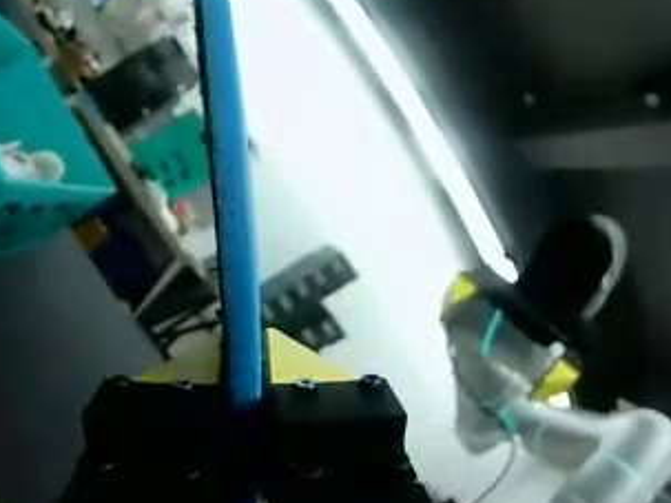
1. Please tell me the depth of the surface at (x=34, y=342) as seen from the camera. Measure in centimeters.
Roughly 46.0 cm from the viewpoint.
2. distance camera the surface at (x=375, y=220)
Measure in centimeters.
Maybe 332.7 cm.
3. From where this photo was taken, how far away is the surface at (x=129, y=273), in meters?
Maybe 2.644 m.
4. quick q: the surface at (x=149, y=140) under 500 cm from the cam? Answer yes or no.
yes
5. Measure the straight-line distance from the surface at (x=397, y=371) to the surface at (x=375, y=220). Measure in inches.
I'd say 45.8 in.
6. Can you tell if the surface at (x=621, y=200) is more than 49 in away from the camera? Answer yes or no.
yes
